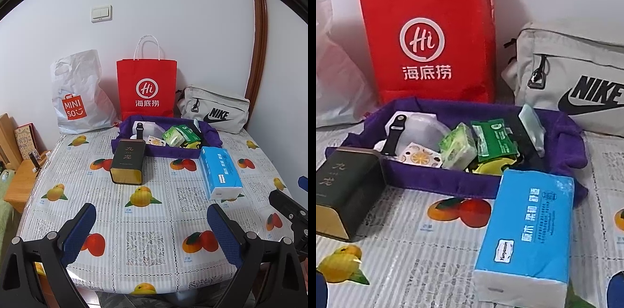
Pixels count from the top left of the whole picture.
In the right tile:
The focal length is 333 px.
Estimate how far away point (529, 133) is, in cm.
50.5
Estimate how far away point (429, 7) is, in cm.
52.2
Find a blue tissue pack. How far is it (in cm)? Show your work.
Position in the image: (529, 236)
Endpoints: (481, 241), (570, 243)
Size in pixels = sqrt((570 - 481)**2 + (243 - 241)**2) = 89 px
True size ~ 8.7 cm
Depth = focal length * true size / size in pixels = 333 * 8.7 / 89 = 32.6 cm
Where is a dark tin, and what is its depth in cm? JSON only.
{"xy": [343, 196], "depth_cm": 38.4}
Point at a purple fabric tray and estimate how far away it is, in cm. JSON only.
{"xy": [564, 155], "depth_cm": 45.7}
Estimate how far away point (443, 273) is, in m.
0.362
